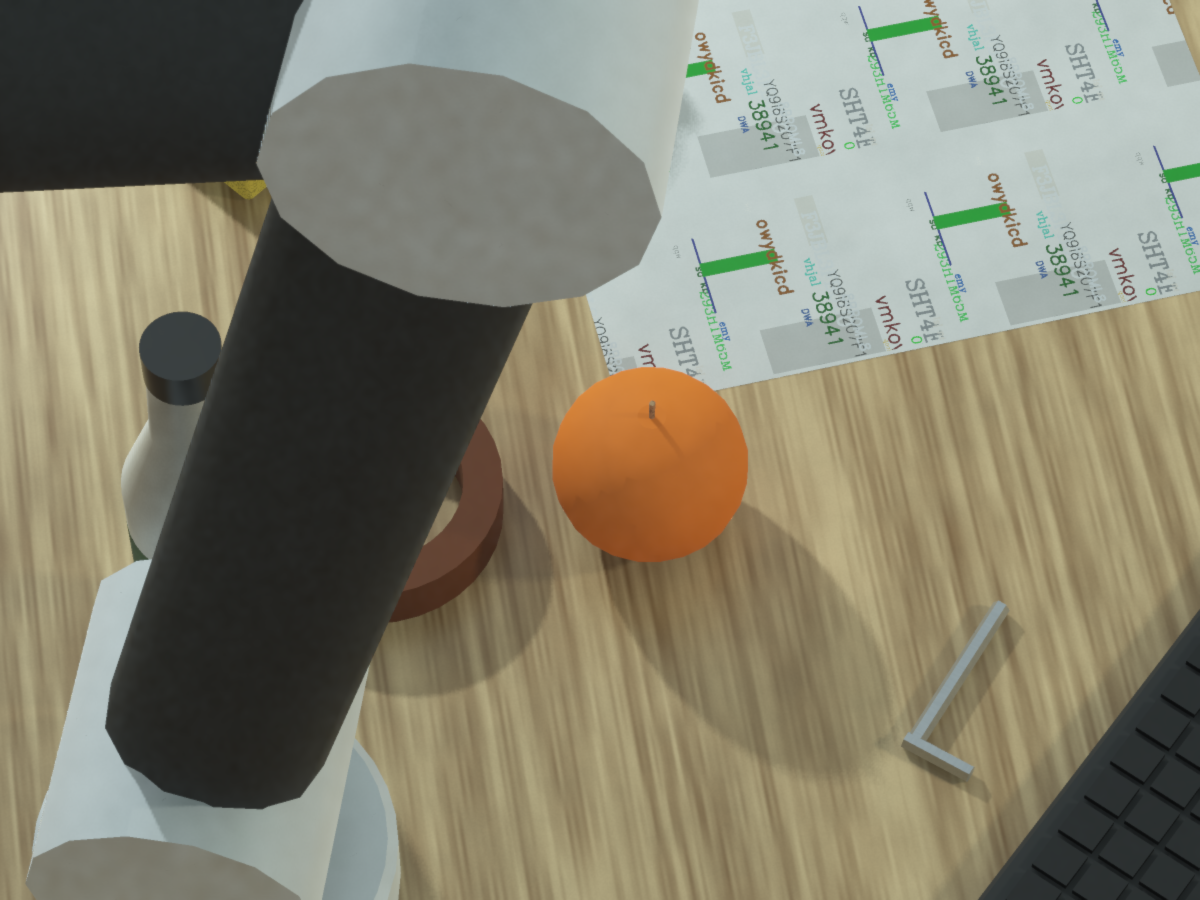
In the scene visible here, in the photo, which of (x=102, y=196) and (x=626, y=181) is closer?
(x=626, y=181)

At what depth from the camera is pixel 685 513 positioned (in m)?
1.65

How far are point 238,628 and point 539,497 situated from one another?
0.38 m

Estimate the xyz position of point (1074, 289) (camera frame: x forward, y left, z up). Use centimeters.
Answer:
(177.1, -20.6, 7.0)

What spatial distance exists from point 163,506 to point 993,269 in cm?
42.8

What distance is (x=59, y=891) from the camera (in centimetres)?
150.7

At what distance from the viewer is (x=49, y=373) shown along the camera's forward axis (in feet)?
5.72

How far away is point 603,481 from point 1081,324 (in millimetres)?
247

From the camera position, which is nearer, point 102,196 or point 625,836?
point 625,836

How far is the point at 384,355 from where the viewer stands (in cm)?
119.2

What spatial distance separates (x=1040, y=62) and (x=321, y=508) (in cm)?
65.9

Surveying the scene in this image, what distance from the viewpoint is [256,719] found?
1.40m

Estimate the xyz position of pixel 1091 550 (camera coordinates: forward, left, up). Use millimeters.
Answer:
(1702, -206, -42)

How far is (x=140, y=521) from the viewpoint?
1.54 metres

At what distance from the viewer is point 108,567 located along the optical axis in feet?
5.56

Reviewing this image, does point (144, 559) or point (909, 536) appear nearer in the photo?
point (144, 559)

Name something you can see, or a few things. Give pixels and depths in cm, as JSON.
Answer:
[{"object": "hex key", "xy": [947, 694], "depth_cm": 165.8}]

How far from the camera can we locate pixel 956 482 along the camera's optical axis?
1719mm
